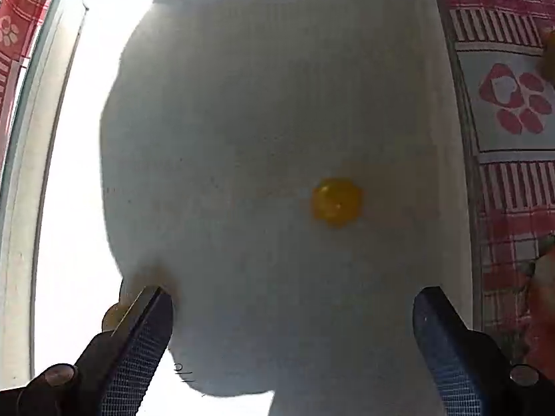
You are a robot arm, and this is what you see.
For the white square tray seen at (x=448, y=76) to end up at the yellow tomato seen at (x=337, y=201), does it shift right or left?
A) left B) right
A
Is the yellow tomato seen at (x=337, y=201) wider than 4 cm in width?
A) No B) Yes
A
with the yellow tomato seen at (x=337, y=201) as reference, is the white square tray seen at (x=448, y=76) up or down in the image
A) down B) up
B
